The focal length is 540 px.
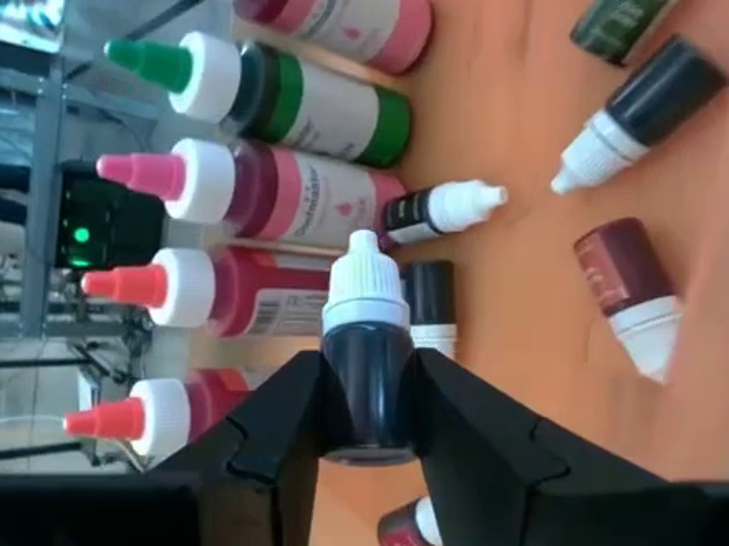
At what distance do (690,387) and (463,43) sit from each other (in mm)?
144

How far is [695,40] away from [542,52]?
0.047 metres

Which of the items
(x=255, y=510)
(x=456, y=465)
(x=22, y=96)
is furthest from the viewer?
(x=22, y=96)

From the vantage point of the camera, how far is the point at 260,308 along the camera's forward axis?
18.7cm

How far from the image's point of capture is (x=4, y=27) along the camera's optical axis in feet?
11.460

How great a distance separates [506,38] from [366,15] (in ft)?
0.167

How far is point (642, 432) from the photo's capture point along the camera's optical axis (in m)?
0.156

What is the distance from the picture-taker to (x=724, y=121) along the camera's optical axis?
14.7cm

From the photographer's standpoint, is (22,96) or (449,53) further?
(22,96)

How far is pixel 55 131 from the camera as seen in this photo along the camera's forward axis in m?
2.327

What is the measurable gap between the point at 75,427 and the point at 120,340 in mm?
2921

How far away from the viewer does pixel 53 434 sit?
112.06 inches

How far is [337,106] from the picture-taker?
199 mm

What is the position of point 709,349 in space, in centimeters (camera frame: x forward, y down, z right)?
(14.5, 2.0, 8.9)

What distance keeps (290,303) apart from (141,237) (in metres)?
2.517

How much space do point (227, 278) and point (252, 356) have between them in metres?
0.042

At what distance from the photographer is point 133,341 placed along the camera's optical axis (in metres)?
2.687

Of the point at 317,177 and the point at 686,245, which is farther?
the point at 317,177

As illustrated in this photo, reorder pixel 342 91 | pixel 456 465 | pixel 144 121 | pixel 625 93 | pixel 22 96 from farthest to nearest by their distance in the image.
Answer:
pixel 144 121, pixel 22 96, pixel 342 91, pixel 625 93, pixel 456 465

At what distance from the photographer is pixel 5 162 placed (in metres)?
2.791

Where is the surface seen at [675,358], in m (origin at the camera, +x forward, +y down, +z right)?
(0.151, 0.023, 0.083)

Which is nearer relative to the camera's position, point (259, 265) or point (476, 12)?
point (259, 265)

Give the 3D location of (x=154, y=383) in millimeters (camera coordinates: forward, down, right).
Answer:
(189, 40, -77)
